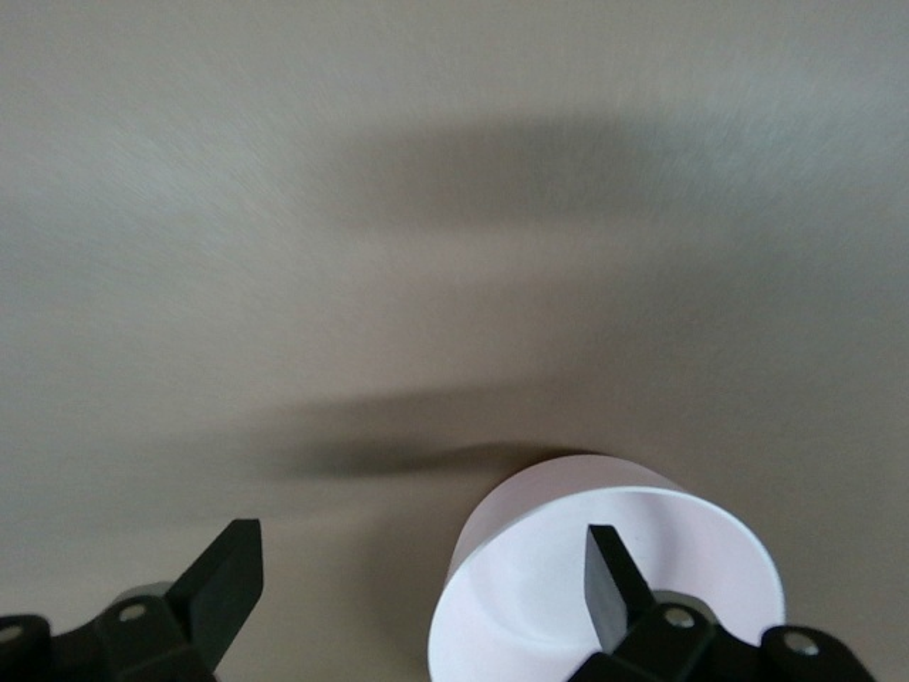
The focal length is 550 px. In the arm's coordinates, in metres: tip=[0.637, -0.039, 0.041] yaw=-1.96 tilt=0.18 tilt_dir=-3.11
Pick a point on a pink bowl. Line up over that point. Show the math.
Pink bowl: pixel (526, 604)
Spot straight below the gripper: (422, 480)
Gap right in the picture ≈ 0.041 m
Gap up in the picture ≈ -0.060 m
Picture right, in the arm's axes = (cos(yaw), sin(yaw)) = (cos(-1.96), sin(-1.96)) = (-0.379, -0.925)
Picture up, in the arm's axes = (-sin(yaw), cos(yaw)) = (0.925, -0.379)
Move = gap right × picture right + gap up × picture up = 0.041 × (-0.379, -0.925) + (-0.060) × (0.925, -0.379) = (-0.071, -0.015) m
New position = tip + move = (0.637, -0.039) + (-0.071, -0.015) = (0.566, -0.054) m
Length of the move = √((-0.071)² + (-0.015)²) = 0.073 m
Lined up before the move (within 0.02 m)? 0.073 ≥ 0.02, so no
